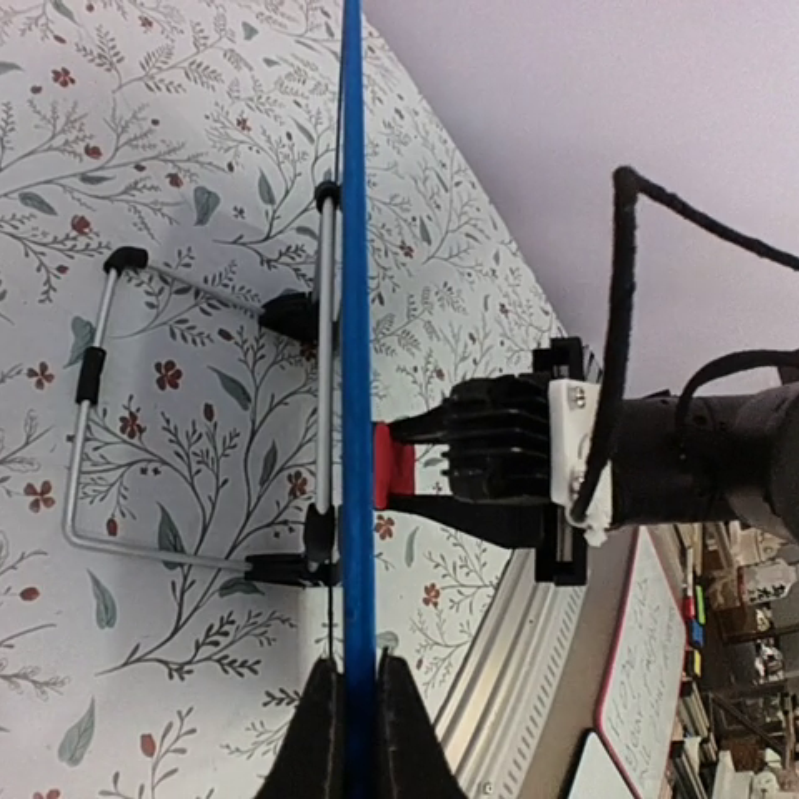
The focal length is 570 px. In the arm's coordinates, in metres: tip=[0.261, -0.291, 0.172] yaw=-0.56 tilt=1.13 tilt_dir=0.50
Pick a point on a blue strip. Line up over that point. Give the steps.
Blue strip: at (357, 516)
Going straight down, the gripper lands at: (70, 645)
Offset right in the picture ≈ -0.008 m (measured in the arm's xy plane; from this camera angle, the point appears right of the landing spot)
Offset up in the picture ≈ 0.028 m
Picture right, in the arm's axes = (cos(yaw), sin(yaw)) = (cos(-0.56), sin(-0.56)) = (0.847, -0.531)
Picture up, in the arm's axes = (-sin(yaw), cos(yaw)) = (0.531, 0.847)
Move = offset right × picture right + offset up × picture up = -0.008 × (0.847, -0.531) + 0.028 × (0.531, 0.847) = (0.008, 0.028) m
Goal = tip + move = (0.261, -0.291) + (0.008, 0.028) = (0.269, -0.263) m
Distance to move = √(0.008² + 0.028²) = 0.029 m
Lined up before the move (within 0.02 m)? 0.029 ≥ 0.02, so no
